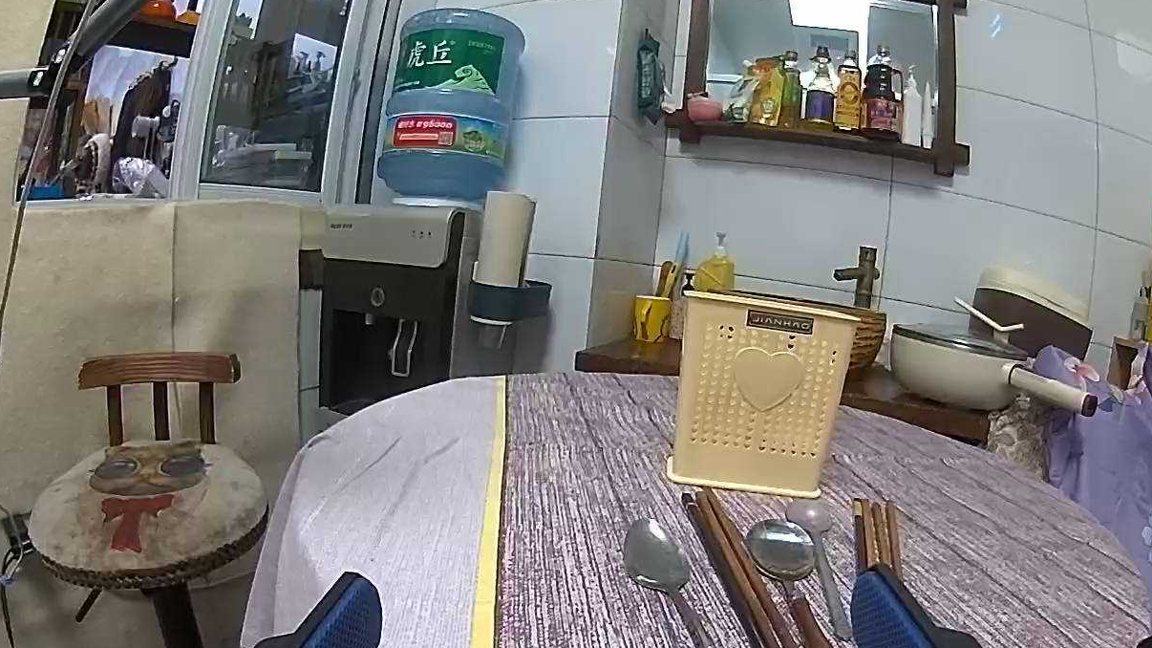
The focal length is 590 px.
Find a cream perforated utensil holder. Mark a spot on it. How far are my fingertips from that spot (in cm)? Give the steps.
Where the fingertips would meet: pixel (615, 559), depth ≈ 13.1 cm
Cream perforated utensil holder: pixel (759, 371), depth ≈ 44.7 cm
Ahead = object depth − fingertip depth = 44.7 − 13.1 = 31.6 cm
Right of the fingertips ≈ 11.2 cm
Down from the fingertips ≈ -6.2 cm
Total distance = √(ahead² + right² + down²) = √(31.6² + 11.2² + (-6.2)²) = 34.1 cm
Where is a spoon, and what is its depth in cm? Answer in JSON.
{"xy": [653, 560], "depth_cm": 32.0}
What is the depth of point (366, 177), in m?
1.13
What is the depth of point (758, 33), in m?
1.29
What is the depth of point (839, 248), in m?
1.34
